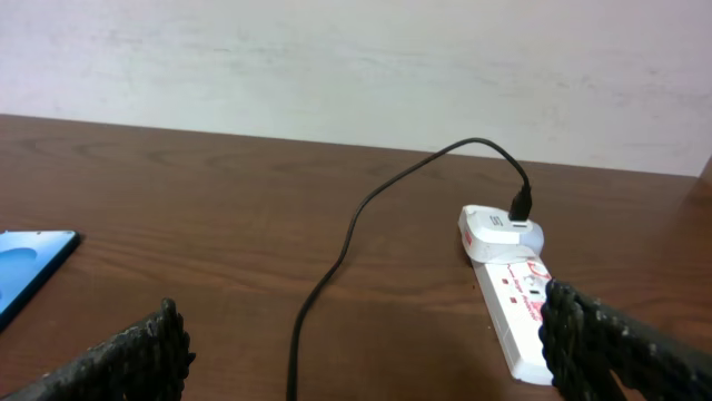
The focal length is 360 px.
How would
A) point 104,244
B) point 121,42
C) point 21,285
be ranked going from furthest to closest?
point 121,42 > point 104,244 > point 21,285

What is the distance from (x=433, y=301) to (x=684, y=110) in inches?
21.60

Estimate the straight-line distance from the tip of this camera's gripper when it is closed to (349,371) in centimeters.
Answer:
19.0

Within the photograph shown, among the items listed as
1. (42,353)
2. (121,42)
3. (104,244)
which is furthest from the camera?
(121,42)

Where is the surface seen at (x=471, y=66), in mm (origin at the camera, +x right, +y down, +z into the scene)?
(180, -201, 546)

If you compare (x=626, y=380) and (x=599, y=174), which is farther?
(x=599, y=174)

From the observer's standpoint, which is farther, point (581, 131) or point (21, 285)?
point (581, 131)

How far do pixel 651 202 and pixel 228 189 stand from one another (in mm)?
595

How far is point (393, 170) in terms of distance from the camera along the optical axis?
1.795 ft

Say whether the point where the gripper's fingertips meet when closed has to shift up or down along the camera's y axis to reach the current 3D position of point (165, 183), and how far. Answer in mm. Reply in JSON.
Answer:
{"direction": "up", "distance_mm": 55}

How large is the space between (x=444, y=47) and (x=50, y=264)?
542 mm

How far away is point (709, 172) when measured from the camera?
1.901ft

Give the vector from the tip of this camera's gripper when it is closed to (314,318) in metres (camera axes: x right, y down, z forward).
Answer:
(-0.032, 0.065, 0.207)

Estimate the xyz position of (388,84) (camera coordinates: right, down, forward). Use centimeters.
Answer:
(5.7, -18.0, 56.7)

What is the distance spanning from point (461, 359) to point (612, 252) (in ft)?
0.843

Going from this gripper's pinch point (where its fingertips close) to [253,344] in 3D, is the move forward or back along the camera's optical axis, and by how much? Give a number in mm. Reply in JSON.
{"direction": "forward", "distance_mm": 181}

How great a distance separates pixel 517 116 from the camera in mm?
579

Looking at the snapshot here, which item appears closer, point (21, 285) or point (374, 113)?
point (21, 285)

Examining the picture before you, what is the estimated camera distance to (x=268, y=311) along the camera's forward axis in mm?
304

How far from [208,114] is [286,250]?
0.353 metres

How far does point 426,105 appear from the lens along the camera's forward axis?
0.579m

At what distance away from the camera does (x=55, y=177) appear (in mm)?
465

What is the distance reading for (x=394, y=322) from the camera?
30.4 cm

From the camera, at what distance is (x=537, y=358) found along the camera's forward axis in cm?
25.5

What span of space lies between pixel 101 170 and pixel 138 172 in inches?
1.91

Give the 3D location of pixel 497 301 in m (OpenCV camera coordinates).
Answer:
(0.122, 0.086, 0.303)

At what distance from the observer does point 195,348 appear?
27.0 centimetres
